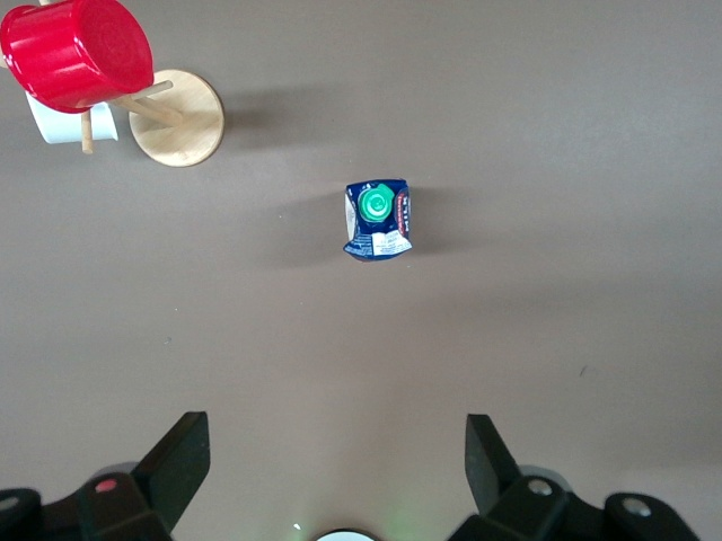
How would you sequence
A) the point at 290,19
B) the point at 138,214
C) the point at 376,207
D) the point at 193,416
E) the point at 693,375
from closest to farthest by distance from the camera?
the point at 193,416
the point at 376,207
the point at 290,19
the point at 138,214
the point at 693,375

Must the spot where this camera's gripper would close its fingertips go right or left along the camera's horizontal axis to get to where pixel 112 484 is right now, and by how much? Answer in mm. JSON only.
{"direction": "left", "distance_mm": 53}

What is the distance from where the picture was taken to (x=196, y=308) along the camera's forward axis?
641mm

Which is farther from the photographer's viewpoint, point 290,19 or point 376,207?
point 290,19

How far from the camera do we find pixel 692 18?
567mm

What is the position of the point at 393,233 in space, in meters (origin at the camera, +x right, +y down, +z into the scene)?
(0.028, -0.040, 0.423)

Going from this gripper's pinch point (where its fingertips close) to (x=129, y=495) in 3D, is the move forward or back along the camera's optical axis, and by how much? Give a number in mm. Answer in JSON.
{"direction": "back", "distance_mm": 58}

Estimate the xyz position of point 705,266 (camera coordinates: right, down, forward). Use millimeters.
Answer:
(495, -13, 629)

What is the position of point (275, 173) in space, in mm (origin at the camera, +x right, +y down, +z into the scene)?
(-123, -142, 604)

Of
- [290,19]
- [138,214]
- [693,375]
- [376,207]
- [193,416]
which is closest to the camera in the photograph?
[193,416]

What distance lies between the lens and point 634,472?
27.21 inches

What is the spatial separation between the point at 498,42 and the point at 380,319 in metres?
0.409

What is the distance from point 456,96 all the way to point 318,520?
0.681 meters

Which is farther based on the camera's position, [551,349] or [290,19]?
[551,349]

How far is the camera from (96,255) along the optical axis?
0.626m

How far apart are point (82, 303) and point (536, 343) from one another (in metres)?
0.675

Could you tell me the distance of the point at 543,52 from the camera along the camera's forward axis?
1.886 ft

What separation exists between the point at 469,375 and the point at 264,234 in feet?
1.210

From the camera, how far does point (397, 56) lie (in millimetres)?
576

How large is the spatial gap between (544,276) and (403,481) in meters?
0.388

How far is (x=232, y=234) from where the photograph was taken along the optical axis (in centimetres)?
62.1

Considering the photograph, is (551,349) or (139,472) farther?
(551,349)

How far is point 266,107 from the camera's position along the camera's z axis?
1.930 ft

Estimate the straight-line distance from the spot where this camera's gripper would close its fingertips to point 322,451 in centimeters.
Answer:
56.5

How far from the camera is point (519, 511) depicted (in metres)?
0.096

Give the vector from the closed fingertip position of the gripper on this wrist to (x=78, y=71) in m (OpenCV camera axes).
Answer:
(-0.187, -0.203, 0.135)

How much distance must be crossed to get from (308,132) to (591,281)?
45.6cm
